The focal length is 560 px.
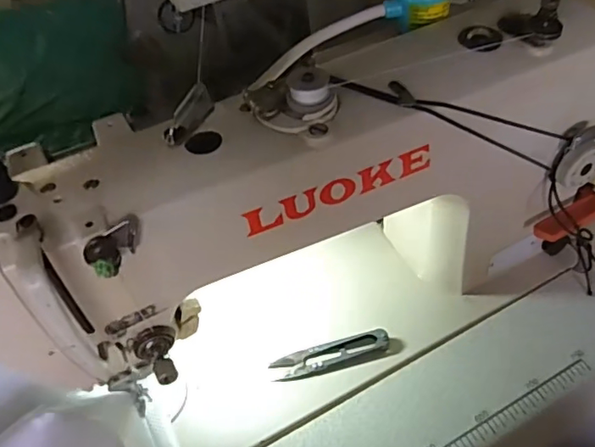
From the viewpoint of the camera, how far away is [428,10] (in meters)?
0.417

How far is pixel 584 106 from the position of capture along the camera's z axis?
400mm

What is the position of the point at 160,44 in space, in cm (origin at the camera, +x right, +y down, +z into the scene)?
(-51.9, -68.9, 225.5)

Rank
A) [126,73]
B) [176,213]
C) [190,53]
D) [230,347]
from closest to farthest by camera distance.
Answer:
1. [176,213]
2. [230,347]
3. [126,73]
4. [190,53]

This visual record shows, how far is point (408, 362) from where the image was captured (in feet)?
1.524

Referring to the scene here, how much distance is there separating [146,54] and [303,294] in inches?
65.25

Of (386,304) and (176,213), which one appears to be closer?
(176,213)

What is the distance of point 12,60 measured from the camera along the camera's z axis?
2.399 metres

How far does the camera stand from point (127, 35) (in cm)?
232.4

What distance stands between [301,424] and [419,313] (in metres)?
0.139

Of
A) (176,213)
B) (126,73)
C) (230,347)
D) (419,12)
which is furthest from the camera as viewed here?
(126,73)

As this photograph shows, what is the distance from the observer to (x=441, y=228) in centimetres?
46.2

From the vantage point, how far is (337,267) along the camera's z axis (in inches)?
20.62

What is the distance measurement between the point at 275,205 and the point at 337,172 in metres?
0.042

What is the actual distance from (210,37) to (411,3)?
179.8 cm

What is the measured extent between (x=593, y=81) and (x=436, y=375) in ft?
0.849

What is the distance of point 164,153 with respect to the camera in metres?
0.329

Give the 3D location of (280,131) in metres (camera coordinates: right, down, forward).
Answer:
(-0.009, -0.054, 0.332)

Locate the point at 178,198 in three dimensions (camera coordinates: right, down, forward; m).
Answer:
(-0.063, -0.013, 0.310)

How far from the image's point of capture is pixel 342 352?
1.541 feet

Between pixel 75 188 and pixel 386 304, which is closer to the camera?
pixel 75 188

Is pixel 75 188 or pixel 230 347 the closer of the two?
pixel 75 188

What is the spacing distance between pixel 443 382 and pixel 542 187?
18.0 cm
